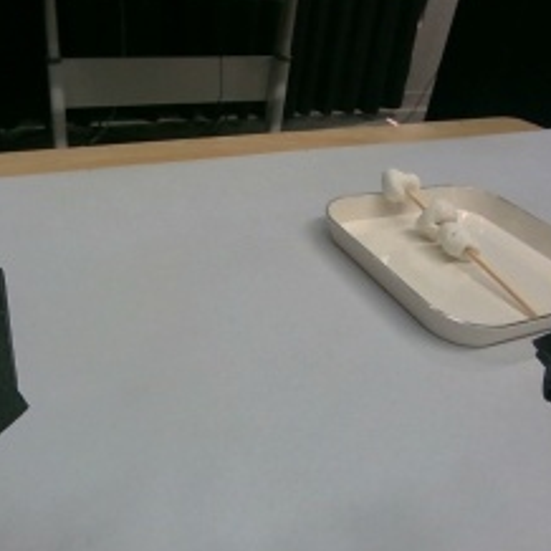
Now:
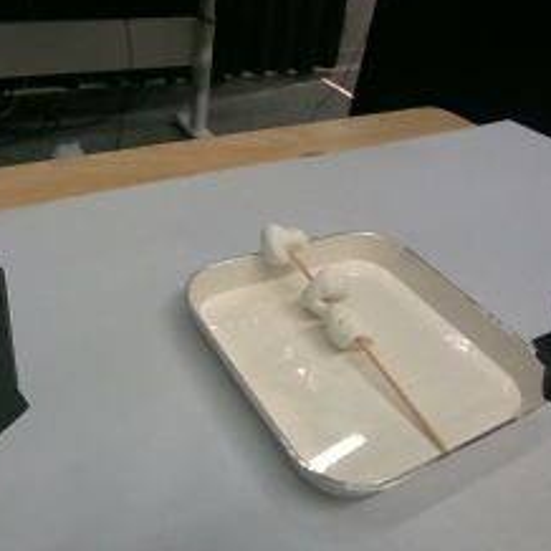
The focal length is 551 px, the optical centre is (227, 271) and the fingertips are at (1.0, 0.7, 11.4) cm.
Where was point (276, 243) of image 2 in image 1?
[396, 181]
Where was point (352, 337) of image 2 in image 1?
[462, 246]
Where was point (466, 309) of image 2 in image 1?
out of view
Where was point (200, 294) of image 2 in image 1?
[339, 217]
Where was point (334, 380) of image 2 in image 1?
[450, 279]
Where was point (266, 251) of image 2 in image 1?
[386, 190]
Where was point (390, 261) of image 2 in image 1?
[489, 211]
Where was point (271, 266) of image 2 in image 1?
[389, 203]
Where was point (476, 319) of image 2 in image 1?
out of view
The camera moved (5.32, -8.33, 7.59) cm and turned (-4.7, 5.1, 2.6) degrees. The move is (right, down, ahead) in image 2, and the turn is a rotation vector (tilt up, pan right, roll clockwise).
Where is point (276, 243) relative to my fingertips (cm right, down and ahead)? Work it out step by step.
Same point in image 1: (396, 181)
Lens distortion: small
With the camera's turn undone = (396, 181) rotated by (4.7, -5.1, -2.6) degrees = (341, 130)
Disparity in y = 130 - 243 = -113 px
Pixels from centre = 130 - 271 = -141 px
Depth = (focal length * move down - pixels from centre * move ahead) / disparity = (551 * (-8.33) - (-141) * 7.59) / (-113) = (-4589.83 - (-1070.19)) / (-113) = -3519.64 / (-113) = 31.1 cm
Right of the camera = (x - centre x) * depth / focal length = (276 - 227) * 31.1 / 551 = 2.8 cm
Down from the camera = (y - centre y) * depth / focal length = (243 - 271) * 31.1 / 551 = -1.6 cm
From the fingertips = (right, down, depth) - fingertips = (2.8, -1.6, 31.1) - (1.0, 0.7, 11.4) = (1.8, -2.3, 19.7) cm
Between the fingers? no
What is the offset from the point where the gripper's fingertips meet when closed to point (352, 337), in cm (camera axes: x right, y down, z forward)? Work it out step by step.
Same point in image 1: (462, 246)
Lens distortion: small
With the camera's turn undone = (462, 246) rotated by (4.7, -5.1, -2.6) degrees = (405, 193)
Disparity in y = 193 - 337 = -144 px
Pixels from centre = 193 - 271 = -78 px
Depth = (focal length * move down - pixels from centre * move ahead) / disparity = (551 * (-8.33) - (-78) * 7.59) / (-144) = (-4589.83 - (-592.02)) / (-144) = -3997.81 / (-144) = 27.8 cm
Right of the camera = (x - centre x) * depth / focal length = (352 - 227) * 27.8 / 551 = 6.3 cm
Down from the camera = (y - centre y) * depth / focal length = (337 - 271) * 27.8 / 551 = 3.3 cm
From the fingertips = (right, down, depth) - fingertips = (6.3, 3.3, 27.8) - (1.0, 0.7, 11.4) = (5.3, 2.6, 16.4) cm
Between the fingers? no
